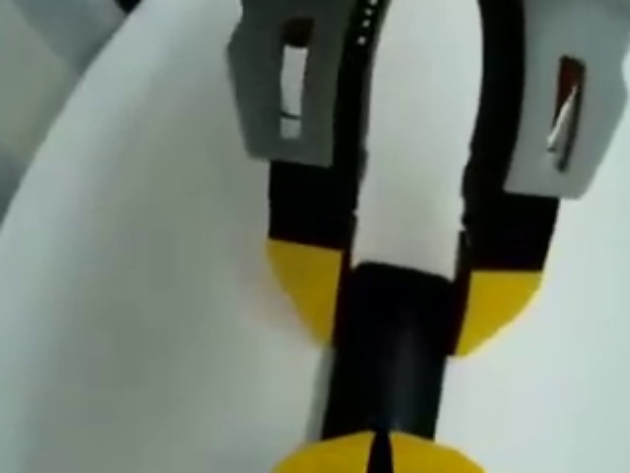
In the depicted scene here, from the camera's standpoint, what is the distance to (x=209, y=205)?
0.171 m

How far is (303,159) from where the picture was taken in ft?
0.320

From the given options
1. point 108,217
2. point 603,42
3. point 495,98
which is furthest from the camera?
point 108,217

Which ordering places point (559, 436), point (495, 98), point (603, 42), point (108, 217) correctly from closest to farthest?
point (603, 42) < point (495, 98) < point (559, 436) < point (108, 217)

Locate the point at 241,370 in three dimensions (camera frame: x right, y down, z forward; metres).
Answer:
(-0.028, 0.049, 0.148)

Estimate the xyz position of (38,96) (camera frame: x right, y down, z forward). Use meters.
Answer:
(-0.185, -0.088, 0.222)

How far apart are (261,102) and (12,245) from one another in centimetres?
16.6

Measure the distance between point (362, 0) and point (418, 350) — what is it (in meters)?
0.104

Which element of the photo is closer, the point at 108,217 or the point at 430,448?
the point at 430,448

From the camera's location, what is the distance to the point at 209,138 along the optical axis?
0.598 ft

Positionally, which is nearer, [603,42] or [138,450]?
[603,42]

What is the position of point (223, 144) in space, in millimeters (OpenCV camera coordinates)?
(-41, -40, 180)

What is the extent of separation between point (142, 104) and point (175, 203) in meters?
0.063

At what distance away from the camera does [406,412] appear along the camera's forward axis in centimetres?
12.3

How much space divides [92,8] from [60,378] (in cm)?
20.8

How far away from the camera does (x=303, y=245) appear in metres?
0.111

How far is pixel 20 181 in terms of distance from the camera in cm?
18.5

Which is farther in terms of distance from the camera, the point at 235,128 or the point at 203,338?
the point at 235,128

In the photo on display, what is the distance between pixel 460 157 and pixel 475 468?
0.130 m

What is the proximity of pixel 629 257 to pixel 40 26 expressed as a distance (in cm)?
34.8

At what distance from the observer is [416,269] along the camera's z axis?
5.61 inches

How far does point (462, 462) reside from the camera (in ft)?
0.272

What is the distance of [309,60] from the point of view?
8.4 cm
